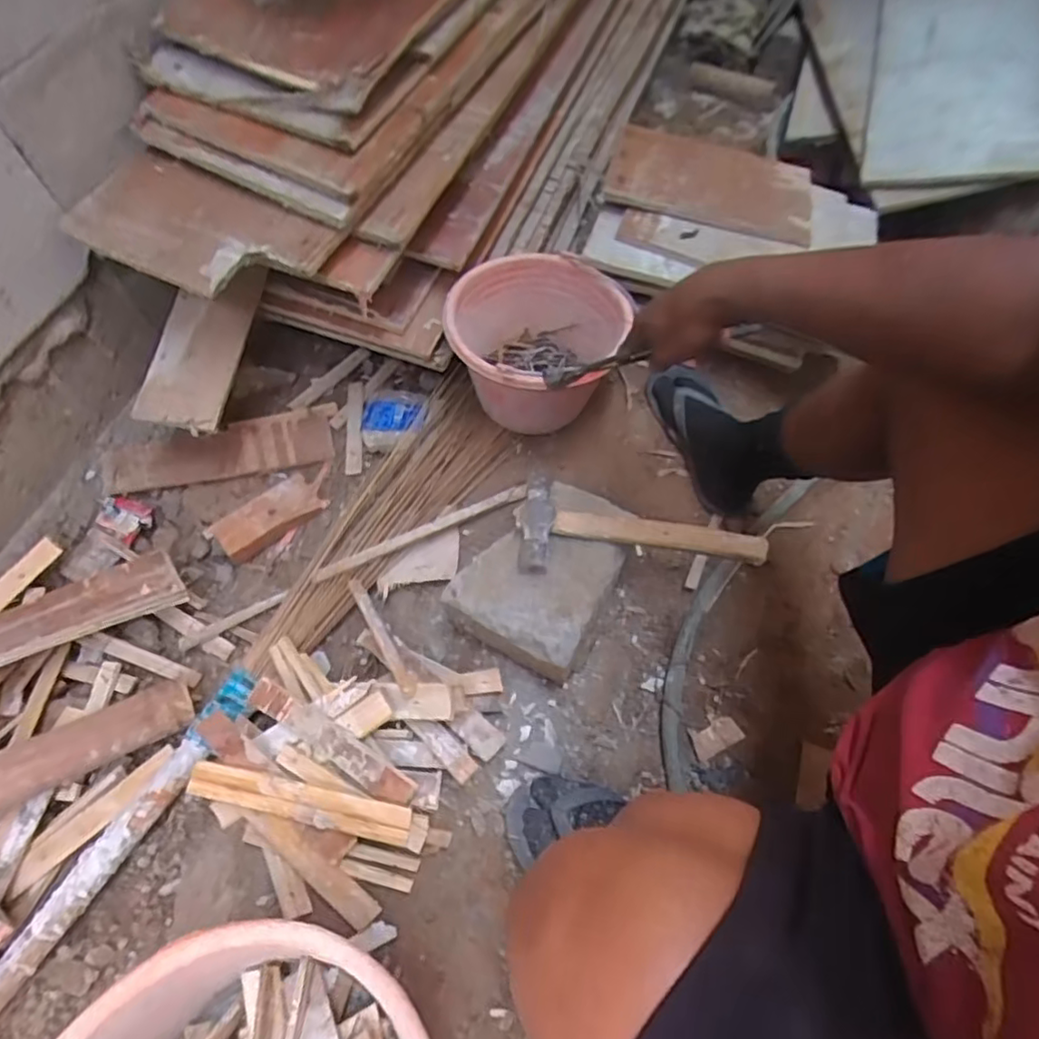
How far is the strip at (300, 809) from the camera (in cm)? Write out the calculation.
Edge pixels: (191, 774), (410, 829)
Real span ≈ 23.0 cm
Apparent span = √((410 − 191)² + (829 − 774)²) = 226 px
Focal length ≈ 620 px
Depth = focal length × real span ÷ apparent span = 620 × 23.0 ÷ 226 = 63.1 cm
